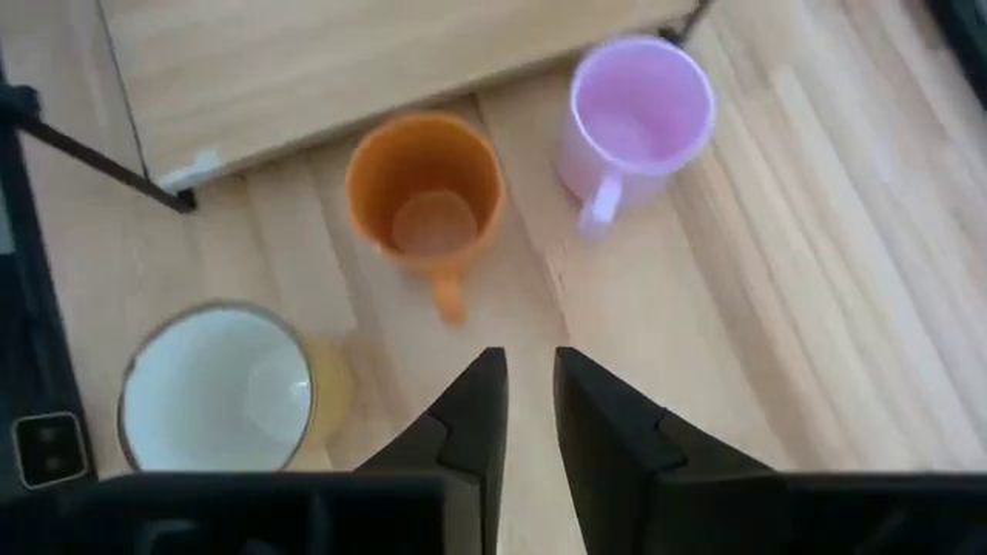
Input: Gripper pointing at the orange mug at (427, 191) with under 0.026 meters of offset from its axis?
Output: no
